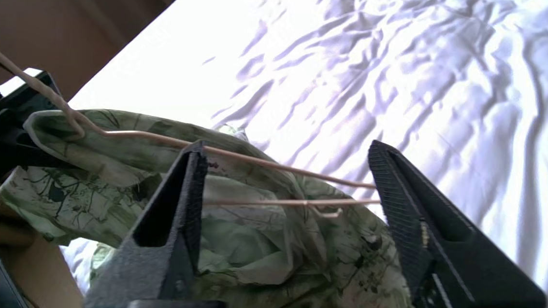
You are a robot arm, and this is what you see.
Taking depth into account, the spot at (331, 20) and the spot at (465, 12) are two hundred twenty-six millimetres apart.
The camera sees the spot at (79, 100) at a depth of seven hundred seventeen millimetres.
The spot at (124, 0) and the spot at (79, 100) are nine hundred fifty-two millimetres apart.
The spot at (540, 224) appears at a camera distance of three hundred seventy-two millimetres.
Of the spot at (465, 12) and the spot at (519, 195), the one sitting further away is the spot at (465, 12).
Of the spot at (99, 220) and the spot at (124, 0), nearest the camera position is the spot at (99, 220).
